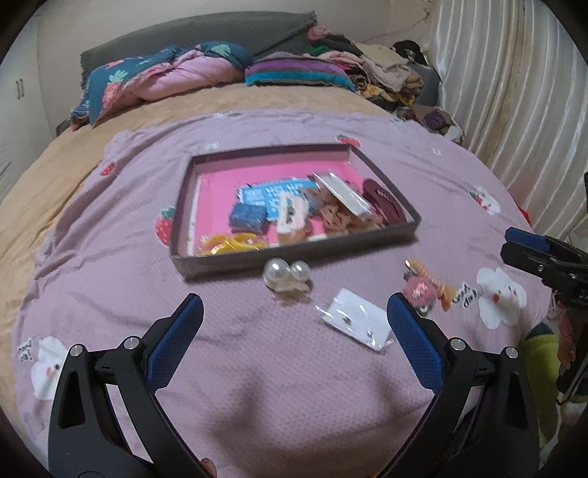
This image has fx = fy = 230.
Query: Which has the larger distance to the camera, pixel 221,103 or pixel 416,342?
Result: pixel 221,103
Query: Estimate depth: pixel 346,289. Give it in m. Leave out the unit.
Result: 0.216
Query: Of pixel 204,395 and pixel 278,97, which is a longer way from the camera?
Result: pixel 278,97
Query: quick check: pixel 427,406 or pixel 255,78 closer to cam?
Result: pixel 427,406
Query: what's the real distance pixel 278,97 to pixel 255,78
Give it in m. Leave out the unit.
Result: 0.317
